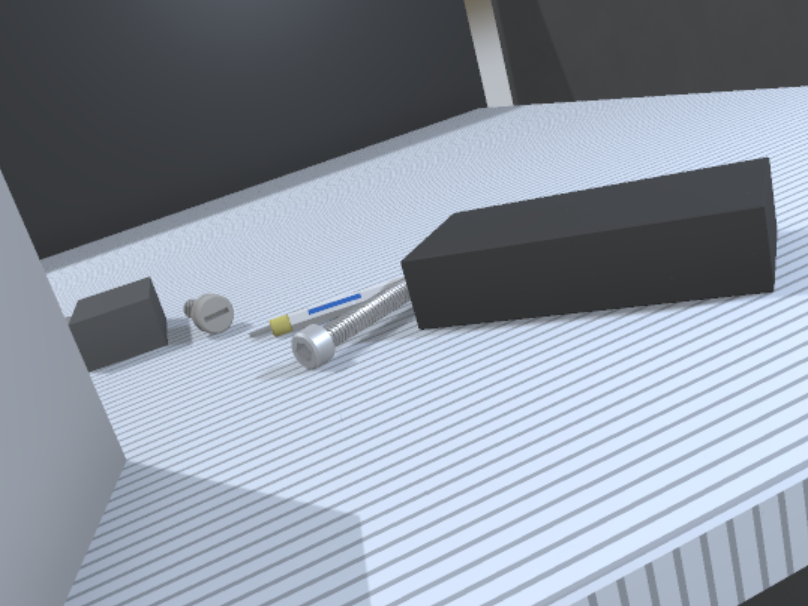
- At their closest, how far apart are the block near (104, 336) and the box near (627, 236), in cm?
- 17.2 centimetres
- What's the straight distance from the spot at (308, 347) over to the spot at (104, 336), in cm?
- 16.3 centimetres
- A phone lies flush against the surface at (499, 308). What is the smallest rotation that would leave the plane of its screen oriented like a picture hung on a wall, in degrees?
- 0°
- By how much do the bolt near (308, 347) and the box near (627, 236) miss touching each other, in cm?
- 1.2 centimetres
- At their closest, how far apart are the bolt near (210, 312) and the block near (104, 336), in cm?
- 1.5 centimetres
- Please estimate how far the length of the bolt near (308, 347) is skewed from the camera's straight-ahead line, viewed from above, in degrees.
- 45°
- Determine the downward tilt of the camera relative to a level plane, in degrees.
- 17°
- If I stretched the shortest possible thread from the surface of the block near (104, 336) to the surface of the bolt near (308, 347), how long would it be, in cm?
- 13.1 centimetres
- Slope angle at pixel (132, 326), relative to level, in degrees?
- 90°
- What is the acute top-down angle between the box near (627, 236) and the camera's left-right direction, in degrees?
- 23°
